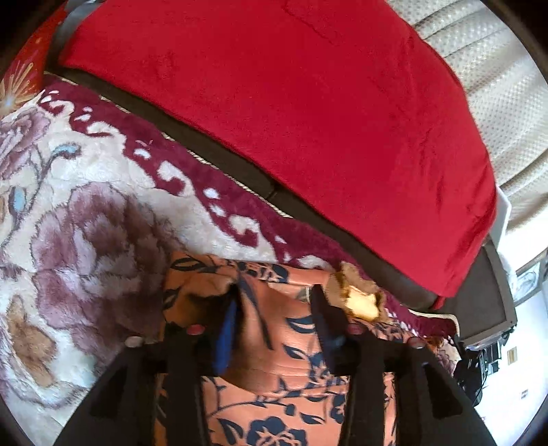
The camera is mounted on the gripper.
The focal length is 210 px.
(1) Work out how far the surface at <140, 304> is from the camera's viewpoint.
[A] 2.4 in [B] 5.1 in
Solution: B
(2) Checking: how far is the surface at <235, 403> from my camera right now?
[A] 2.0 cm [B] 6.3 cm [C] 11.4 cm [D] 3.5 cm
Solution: C
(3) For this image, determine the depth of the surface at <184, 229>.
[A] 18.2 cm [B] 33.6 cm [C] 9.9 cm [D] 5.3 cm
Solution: A
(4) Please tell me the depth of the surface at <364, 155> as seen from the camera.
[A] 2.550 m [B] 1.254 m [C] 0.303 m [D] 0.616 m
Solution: C
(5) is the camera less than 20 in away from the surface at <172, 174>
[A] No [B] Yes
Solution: B
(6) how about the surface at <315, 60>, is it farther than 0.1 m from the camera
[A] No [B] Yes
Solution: B
